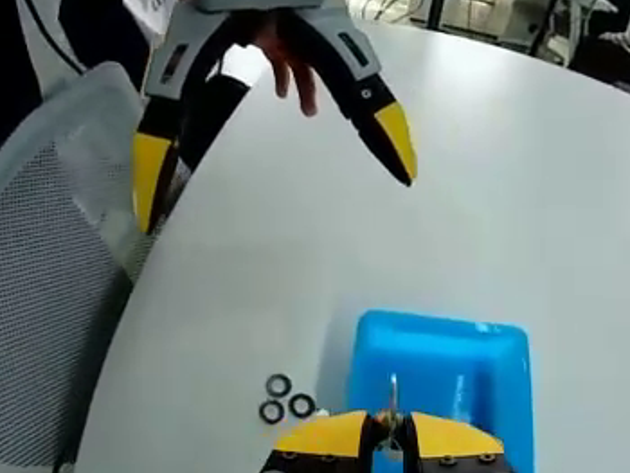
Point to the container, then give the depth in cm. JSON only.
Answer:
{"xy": [470, 364], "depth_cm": 26.7}

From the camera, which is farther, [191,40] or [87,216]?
[87,216]

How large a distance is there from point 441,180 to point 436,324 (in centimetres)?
20.7

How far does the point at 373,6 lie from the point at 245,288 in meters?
3.046

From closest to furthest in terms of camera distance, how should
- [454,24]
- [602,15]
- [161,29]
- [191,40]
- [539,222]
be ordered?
[191,40] < [539,222] < [161,29] < [602,15] < [454,24]

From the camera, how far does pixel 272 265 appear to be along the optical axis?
1.102 ft

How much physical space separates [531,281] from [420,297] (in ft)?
0.382

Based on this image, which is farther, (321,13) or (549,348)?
(549,348)

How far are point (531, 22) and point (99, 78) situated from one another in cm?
275.2

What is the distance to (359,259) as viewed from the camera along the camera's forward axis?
1.107 ft

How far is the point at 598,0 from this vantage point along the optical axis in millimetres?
1348

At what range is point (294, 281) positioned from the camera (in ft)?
1.066

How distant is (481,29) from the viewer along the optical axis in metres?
2.516

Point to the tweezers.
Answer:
[393,400]

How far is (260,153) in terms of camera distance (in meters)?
0.426

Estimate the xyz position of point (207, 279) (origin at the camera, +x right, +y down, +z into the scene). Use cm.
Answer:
(-9.6, 3.7, 32.7)

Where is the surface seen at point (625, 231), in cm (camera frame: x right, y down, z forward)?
(37.9, -0.9, 35.7)

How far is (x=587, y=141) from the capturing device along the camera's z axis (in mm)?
466

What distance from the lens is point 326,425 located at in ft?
0.319
